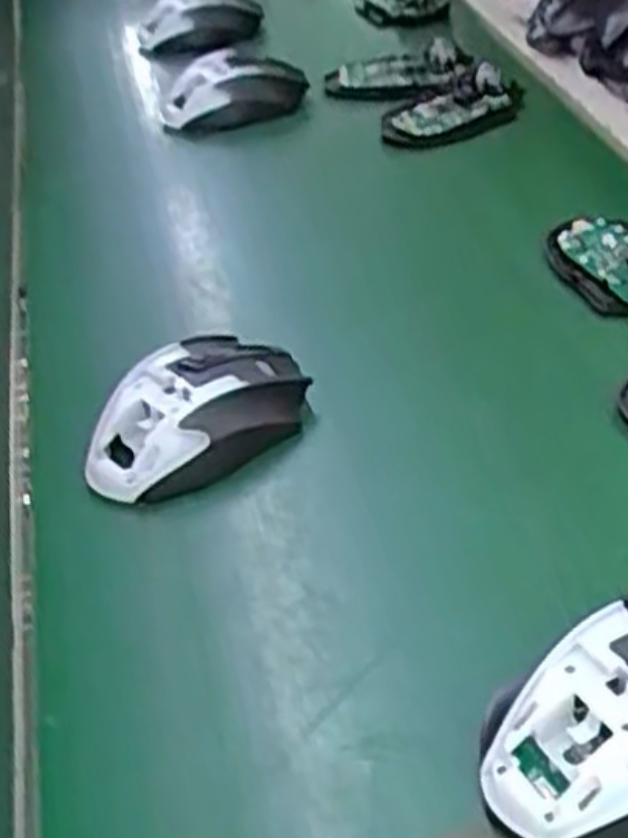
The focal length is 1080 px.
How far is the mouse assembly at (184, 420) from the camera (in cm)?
51.5
